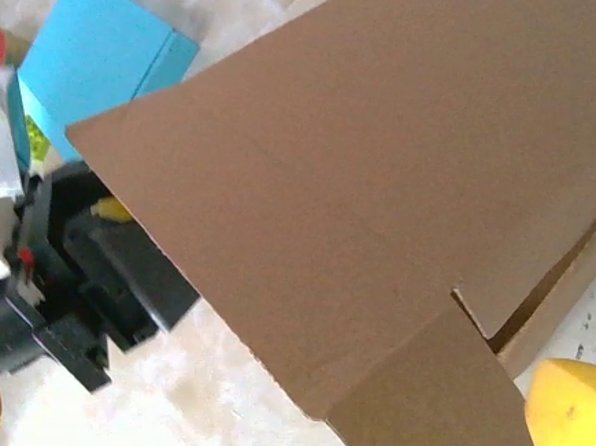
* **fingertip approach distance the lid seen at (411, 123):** 4.3 in.
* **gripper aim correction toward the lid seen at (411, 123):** 2.1 in right and 0.4 in up.
